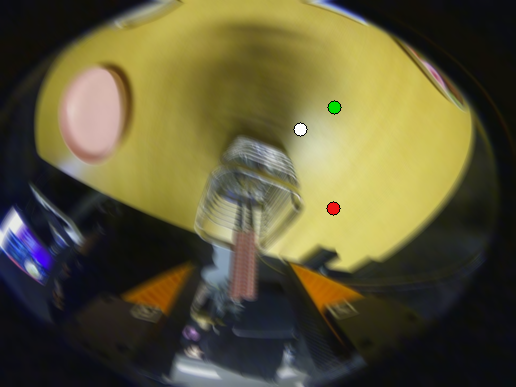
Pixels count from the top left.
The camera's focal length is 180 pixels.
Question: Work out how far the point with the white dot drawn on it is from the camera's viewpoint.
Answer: ~7.3 in

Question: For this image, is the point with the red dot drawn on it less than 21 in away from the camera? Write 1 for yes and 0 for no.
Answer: 1

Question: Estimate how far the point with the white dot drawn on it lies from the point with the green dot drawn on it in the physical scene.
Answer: ~2.0 in

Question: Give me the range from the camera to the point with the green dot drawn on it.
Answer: ~6.3 in

